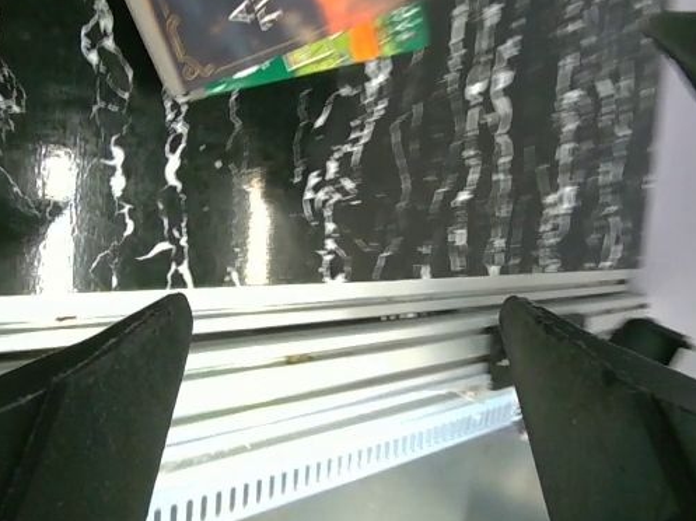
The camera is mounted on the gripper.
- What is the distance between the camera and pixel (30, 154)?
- 28.8 centimetres
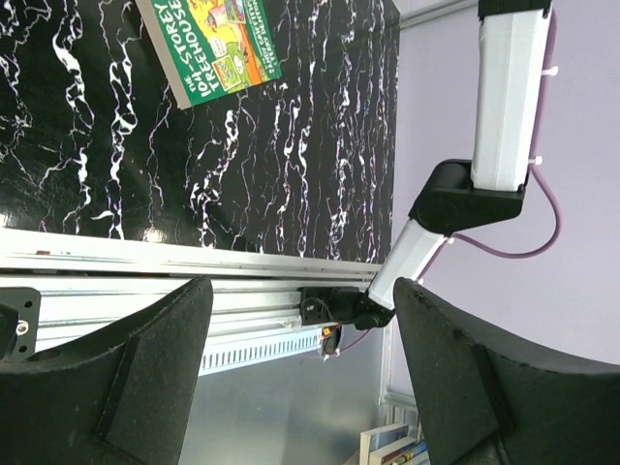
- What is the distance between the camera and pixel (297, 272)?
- 67.8 centimetres
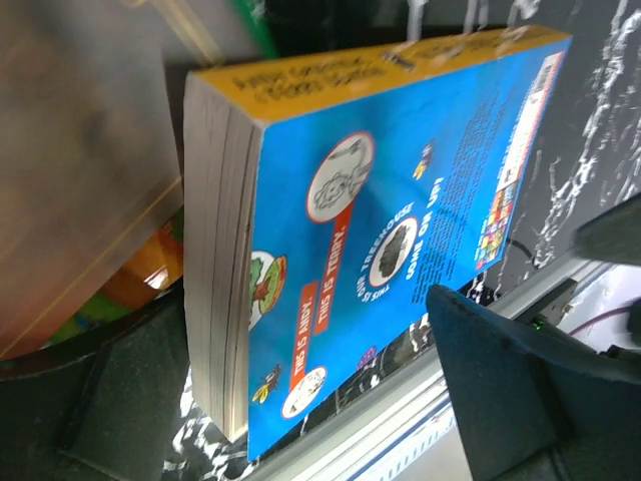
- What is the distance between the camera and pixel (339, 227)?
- 11.1 centimetres
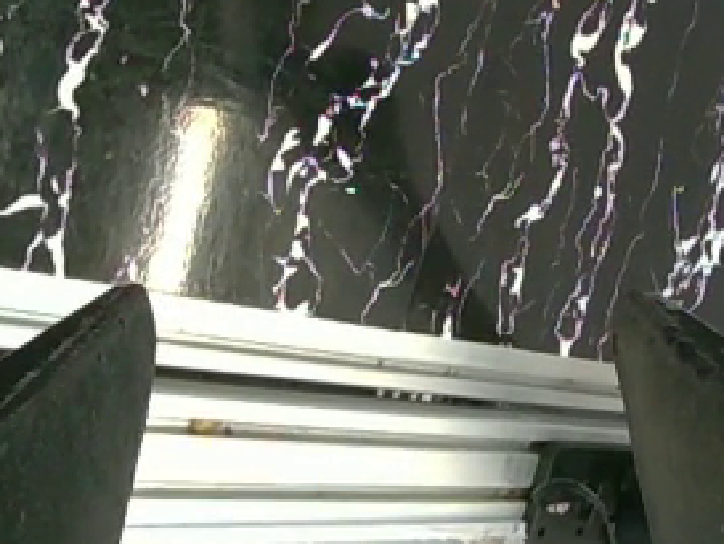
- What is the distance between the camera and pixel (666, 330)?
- 12.8 centimetres
